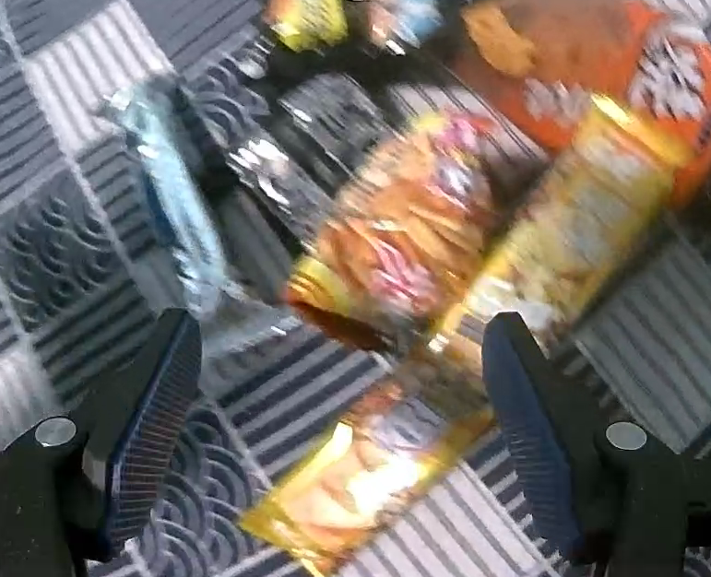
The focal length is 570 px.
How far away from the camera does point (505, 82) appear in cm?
19.4

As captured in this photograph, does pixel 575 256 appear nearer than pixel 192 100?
Yes

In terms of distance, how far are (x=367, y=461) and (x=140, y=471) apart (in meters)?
0.130

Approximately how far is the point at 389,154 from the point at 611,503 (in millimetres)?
150

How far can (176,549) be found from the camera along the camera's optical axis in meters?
0.227

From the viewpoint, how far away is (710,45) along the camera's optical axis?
16.9 centimetres

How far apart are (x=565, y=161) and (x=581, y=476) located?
5.57 inches

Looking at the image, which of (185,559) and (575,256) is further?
(185,559)

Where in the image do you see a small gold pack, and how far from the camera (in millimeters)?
(364, 488), 202 millimeters

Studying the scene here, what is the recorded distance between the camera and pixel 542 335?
189mm

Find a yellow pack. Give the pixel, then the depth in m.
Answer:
(586, 221), 0.185 m

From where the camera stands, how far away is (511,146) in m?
0.189

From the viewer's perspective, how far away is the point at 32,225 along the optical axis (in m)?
0.266

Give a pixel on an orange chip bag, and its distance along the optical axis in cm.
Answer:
(604, 55), 18.5 cm

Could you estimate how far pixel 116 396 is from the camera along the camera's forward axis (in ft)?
0.291

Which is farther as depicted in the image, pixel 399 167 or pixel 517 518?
pixel 517 518

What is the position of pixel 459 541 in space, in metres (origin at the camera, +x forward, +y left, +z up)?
(0.223, -0.044, -0.109)

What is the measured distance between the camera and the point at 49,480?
0.228 ft

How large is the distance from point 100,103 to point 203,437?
18.2 centimetres

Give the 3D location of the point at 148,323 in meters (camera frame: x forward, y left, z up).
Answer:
(0.259, 0.098, -0.019)
